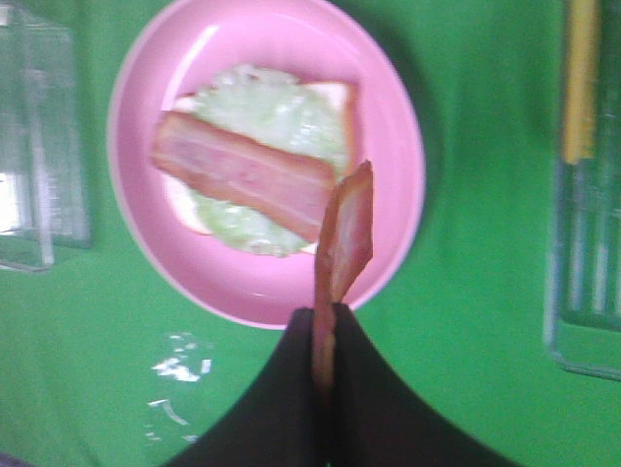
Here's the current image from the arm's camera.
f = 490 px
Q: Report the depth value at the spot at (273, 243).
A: 0.305 meters
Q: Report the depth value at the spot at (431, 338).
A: 0.312 meters
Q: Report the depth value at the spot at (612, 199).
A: 0.263 meters
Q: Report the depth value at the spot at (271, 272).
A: 0.332 meters
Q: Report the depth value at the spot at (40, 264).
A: 0.359 meters
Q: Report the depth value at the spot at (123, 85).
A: 0.317 meters
